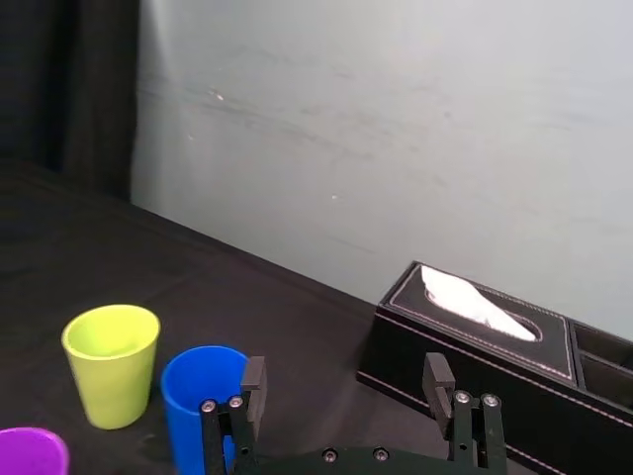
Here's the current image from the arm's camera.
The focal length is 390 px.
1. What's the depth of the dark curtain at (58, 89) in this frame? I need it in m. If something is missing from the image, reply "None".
0.811 metres
